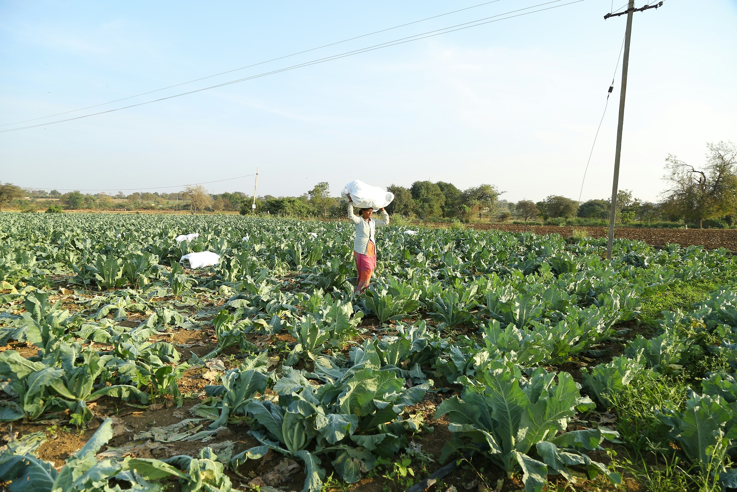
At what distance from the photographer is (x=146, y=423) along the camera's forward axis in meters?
2.62

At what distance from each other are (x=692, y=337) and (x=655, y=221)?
4161 centimetres

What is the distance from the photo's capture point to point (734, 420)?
2.21 m

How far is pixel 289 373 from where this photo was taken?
2734 millimetres

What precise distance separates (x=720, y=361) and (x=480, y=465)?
2962 mm

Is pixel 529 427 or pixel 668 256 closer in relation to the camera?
pixel 529 427

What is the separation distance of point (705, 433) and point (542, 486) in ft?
3.74

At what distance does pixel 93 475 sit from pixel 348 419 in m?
1.29

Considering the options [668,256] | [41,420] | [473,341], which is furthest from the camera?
[668,256]

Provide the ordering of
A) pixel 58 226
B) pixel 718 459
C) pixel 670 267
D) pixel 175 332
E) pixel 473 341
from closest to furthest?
pixel 718 459 < pixel 473 341 < pixel 175 332 < pixel 670 267 < pixel 58 226

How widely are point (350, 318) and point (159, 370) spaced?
2.42 metres

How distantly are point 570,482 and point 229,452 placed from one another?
2046 millimetres

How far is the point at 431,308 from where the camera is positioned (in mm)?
5363

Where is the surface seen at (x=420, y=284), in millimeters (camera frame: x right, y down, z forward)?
(873, 635, 5977)

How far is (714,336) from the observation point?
412 cm

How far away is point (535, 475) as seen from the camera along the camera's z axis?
1.94 metres

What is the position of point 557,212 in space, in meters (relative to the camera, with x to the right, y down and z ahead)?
(28.08, -5.00, 53.09)

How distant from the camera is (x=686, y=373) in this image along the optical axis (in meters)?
3.50

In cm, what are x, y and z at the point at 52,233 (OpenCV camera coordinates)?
(-1105, -45, 1252)

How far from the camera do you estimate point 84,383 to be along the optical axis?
2.59m

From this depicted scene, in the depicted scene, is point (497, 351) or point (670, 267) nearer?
point (497, 351)

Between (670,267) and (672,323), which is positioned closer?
(672,323)

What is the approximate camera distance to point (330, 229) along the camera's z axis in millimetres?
18078
